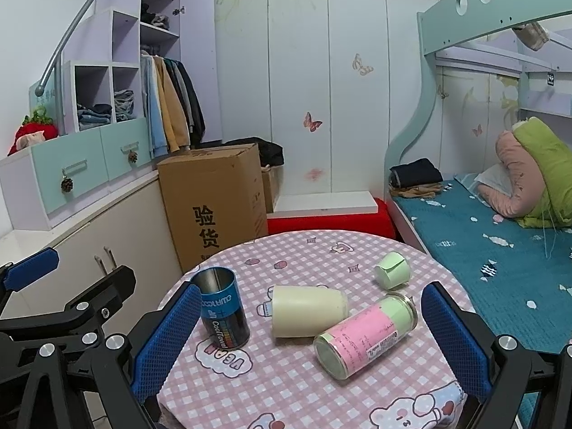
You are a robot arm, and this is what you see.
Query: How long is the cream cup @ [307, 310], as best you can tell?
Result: around 10.5 cm
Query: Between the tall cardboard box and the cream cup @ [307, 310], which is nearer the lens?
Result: the cream cup
